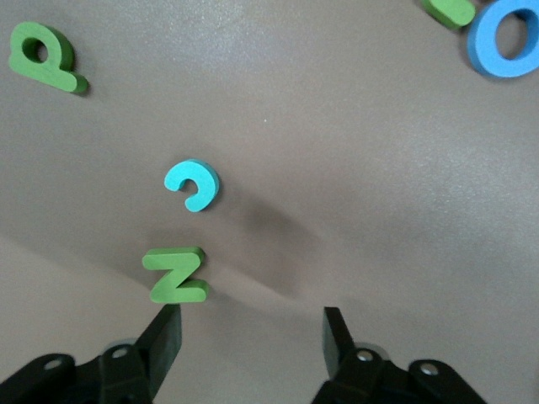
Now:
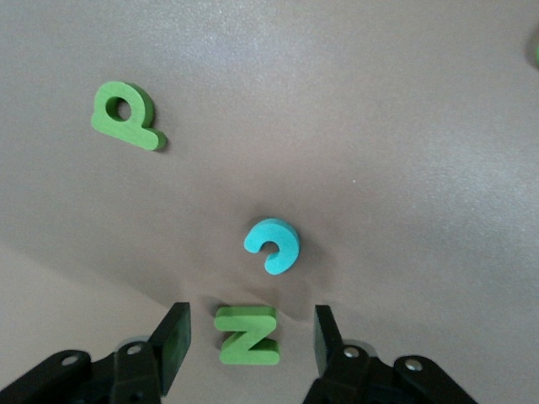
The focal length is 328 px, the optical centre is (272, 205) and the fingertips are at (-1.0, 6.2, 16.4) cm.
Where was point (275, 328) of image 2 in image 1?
[199, 265]
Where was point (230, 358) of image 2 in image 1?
[160, 296]
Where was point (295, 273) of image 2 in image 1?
[216, 213]
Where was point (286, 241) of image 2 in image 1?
[204, 180]
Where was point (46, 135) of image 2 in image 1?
out of view
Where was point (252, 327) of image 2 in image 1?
[178, 265]
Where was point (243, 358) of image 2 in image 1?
[172, 296]
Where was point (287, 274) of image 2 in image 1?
[210, 214]
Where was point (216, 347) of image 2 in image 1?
[147, 287]
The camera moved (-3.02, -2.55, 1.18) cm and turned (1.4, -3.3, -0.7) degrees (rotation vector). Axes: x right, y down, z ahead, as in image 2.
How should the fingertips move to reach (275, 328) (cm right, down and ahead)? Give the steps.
Same point in image 1: (199, 265)
Lens distortion: small
Corrected for the turn = (199, 265) rotated by (-1.4, 3.3, 0.7) degrees = (218, 272)
Shift in x = 218 - 275 = -57 px
Pixels from centre = 218 - 272 = -54 px
Depth = (focal length * move right - pixels from centre * move ahead) / shift = (328 * (-3.02) - (-54) * 1.18) / (-57) = (-990.56 - (-63.72)) / (-57) = -926.84 / (-57) = 16.3 cm
Right of the camera = (x - centre x) * depth / focal length = (275 - 272) * 16.3 / 328 = 0.1 cm
Down from the camera = (y - centre y) * depth / focal length = (328 - 205) * 16.3 / 328 = 6.1 cm
Offset = (right, down, depth) - fingertips = (0.1, 6.1, 16.3) - (-1.0, 6.2, 16.4) = (1.1, -0.1, -0.1) cm
Between the fingers? yes
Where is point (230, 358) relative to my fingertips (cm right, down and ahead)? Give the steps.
Same point in image 1: (160, 296)
Lens distortion: small
Corrected for the turn = (160, 296) rotated by (-1.4, 3.3, 0.7) degrees = (179, 302)
Shift in y = 302 - 358 = -56 px
Pixels from centre = 302 - 205 = 97 px
Depth = (focal length * move down - pixels from centre * move ahead) / shift = (328 * (-2.55) - 97 * 1.18) / (-56) = (-836.4 - 114.46) / (-56) = -950.86 / (-56) = 17.0 cm
Right of the camera = (x - centre x) * depth / focal length = (230 - 272) * 17.0 / 328 = -2.2 cm
Down from the camera = (y - centre y) * depth / focal length = (358 - 205) * 17.0 / 328 = 7.9 cm
Offset = (right, down, depth) - fingertips = (-2.2, 7.9, 17.0) - (-1.0, 6.2, 16.4) = (-1.2, 1.7, 0.6) cm
Between the fingers? maybe
